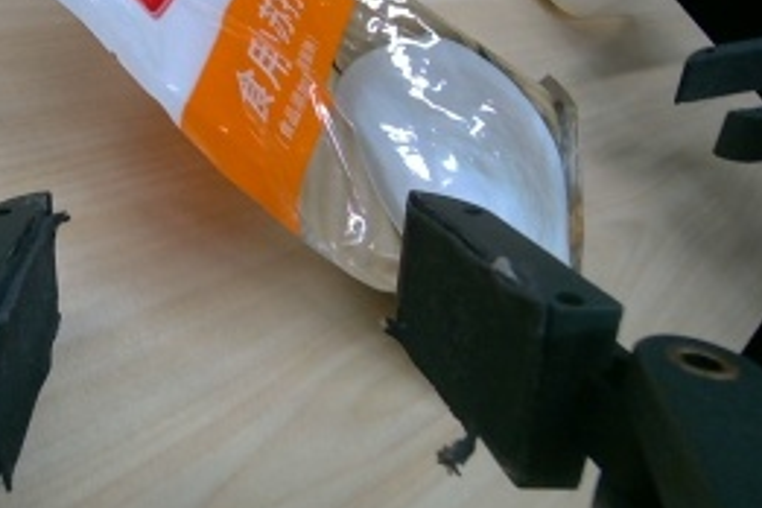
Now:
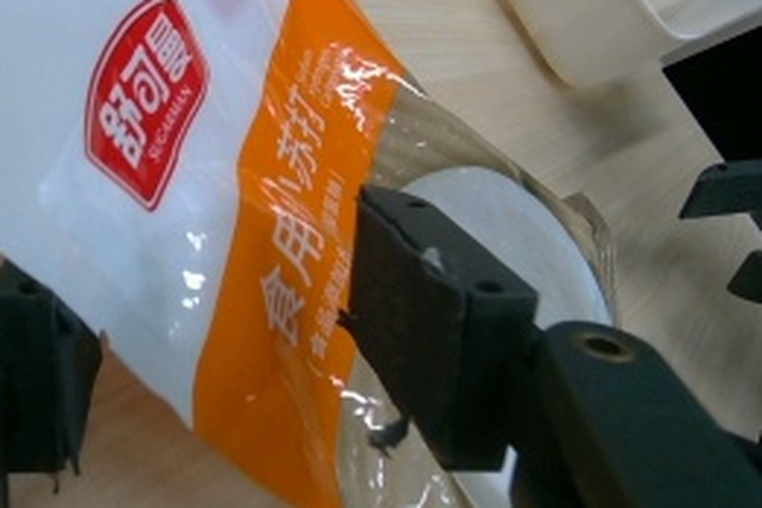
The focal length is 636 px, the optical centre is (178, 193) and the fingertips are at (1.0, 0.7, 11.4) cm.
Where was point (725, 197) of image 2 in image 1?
[715, 78]
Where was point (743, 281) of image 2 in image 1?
[726, 143]
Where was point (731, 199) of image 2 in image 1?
[721, 80]
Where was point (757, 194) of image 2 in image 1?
[748, 73]
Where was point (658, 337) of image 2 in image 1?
[651, 221]
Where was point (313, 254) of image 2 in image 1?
[282, 70]
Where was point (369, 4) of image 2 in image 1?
out of view
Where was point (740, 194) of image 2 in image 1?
[729, 74]
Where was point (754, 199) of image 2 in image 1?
[747, 79]
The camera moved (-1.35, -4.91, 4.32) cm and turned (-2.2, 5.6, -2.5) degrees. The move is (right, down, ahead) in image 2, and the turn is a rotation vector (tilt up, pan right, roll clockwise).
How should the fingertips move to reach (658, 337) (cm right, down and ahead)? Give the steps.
Same point in image 1: (651, 221)
Lens distortion: small
With the camera's turn undone = (651, 221) rotated by (2.2, -5.6, 2.5) degrees = (559, 214)
Shift in y = 214 - 337 = -123 px
Pixels from centre = 214 - 193 = 21 px
Depth = (focal length * move down - pixels from centre * move ahead) / shift = (636 * (-4.91) - 21 * 4.32) / (-123) = (-3122.76 - 90.72) / (-123) = -3213.48 / (-123) = 26.1 cm
Right of the camera: about 19.9 cm
Down from the camera: about 6.0 cm
From the fingertips = (right, down, depth) - fingertips = (19.9, 6.0, 26.1) - (1.0, 0.7, 11.4) = (18.9, 5.3, 14.7) cm
Is that point where the fingertips would close? no
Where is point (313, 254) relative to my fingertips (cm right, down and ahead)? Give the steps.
Same point in image 1: (282, 70)
Lens distortion: small
With the camera's turn undone = (282, 70) rotated by (2.2, -5.6, 2.5) degrees = (225, 49)
Shift in y = 49 - 254 = -205 px
Pixels from centre = 49 - 193 = -144 px
Depth = (focal length * move down - pixels from centre * move ahead) / shift = (636 * (-4.91) - (-144) * 4.32) / (-205) = (-3122.76 - (-622.08)) / (-205) = -2500.68 / (-205) = 12.2 cm
Right of the camera = (x - centre x) * depth / focal length = (313 - 178) * 12.2 / 636 = 2.6 cm
Down from the camera = (y - centre y) * depth / focal length = (254 - 193) * 12.2 / 636 = 1.2 cm
From the fingertips = (right, down, depth) - fingertips = (2.6, 1.2, 12.2) - (1.0, 0.7, 11.4) = (1.6, 0.5, 0.8) cm
Is that point where the fingertips would close? maybe
